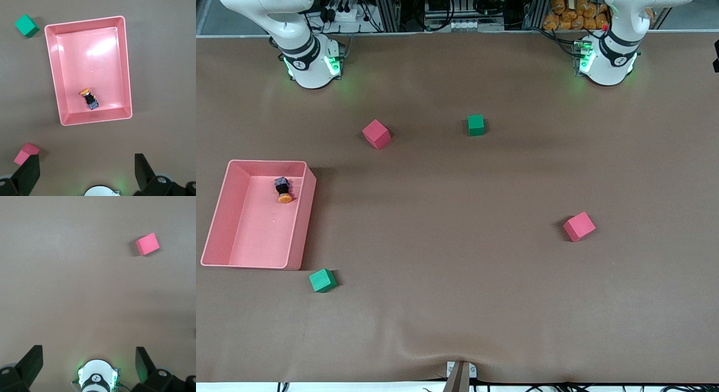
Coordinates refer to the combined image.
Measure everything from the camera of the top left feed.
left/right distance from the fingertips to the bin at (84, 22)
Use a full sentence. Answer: The off-center distance of the bin at (84, 22) from the gripper centerline is 0.026 m to the left.
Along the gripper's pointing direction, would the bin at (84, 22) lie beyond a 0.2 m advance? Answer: Yes
